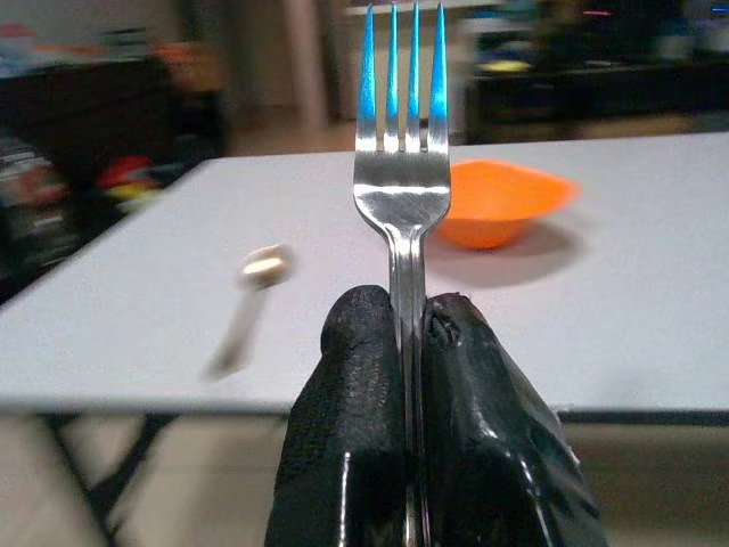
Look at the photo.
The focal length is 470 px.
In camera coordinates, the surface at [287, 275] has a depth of four hundred fifty-eight millimetres.
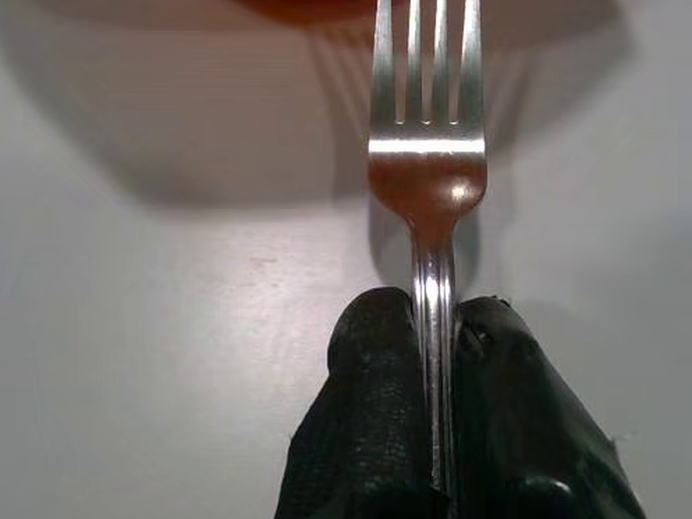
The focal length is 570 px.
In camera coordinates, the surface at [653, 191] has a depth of one hundred twenty-three millimetres.
